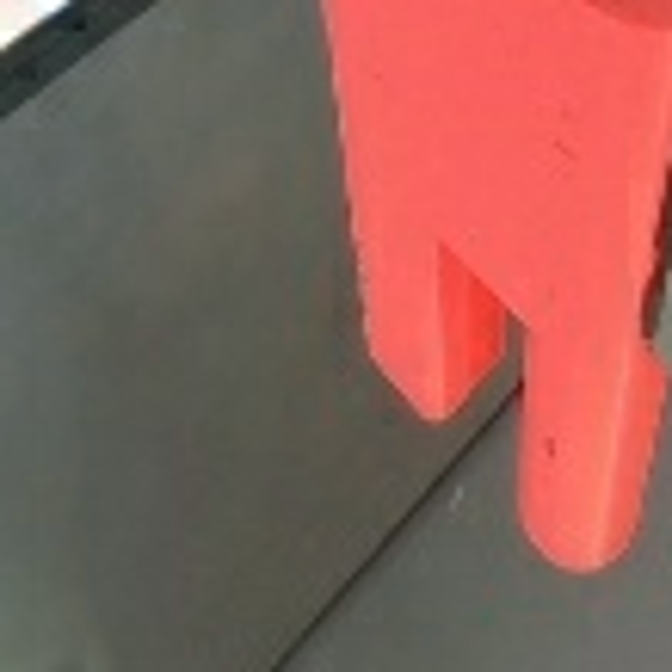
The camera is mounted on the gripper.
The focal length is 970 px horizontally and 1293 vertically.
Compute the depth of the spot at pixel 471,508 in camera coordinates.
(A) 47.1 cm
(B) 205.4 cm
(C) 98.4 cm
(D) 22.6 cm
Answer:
(A) 47.1 cm
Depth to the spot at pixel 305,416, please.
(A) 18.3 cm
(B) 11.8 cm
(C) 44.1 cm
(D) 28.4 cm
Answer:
(C) 44.1 cm
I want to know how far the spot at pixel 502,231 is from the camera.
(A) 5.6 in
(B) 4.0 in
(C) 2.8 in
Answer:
(A) 5.6 in
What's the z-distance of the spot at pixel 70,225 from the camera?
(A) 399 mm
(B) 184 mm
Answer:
(A) 399 mm
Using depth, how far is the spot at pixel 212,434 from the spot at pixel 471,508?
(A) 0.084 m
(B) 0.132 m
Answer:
(B) 0.132 m
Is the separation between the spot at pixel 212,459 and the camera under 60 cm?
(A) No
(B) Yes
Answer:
(B) Yes
